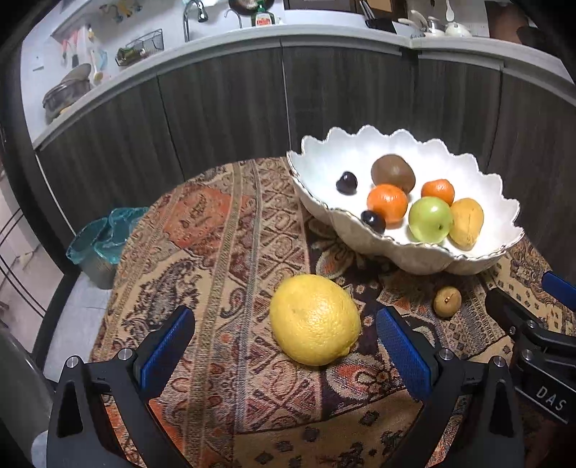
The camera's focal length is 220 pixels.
I'm trying to figure out if the spot at (403, 141) or the spot at (315, 107) is closer to the camera. Which?
(A) the spot at (403, 141) (B) the spot at (315, 107)
A
depth from camera for the spot at (349, 228)
(A) 9.0 cm (B) 15.0 cm (C) 5.4 cm
B
What distance separates the spot at (315, 107) from the spot at (190, 382)?
(A) 35.1 cm (B) 72.7 cm (C) 8.2 cm (D) 17.0 cm
B
Camera distance of the spot at (404, 137)?
(A) 8.3 cm (B) 55.0 cm (C) 15.6 cm (D) 29.3 cm
D
What is the distance between the camera and the spot at (190, 382)?
(A) 12.4 cm (B) 6.0 cm (C) 25.7 cm
A
How far does the camera sit from the spot at (251, 272)?
(A) 9.2 cm (B) 19.9 cm
B
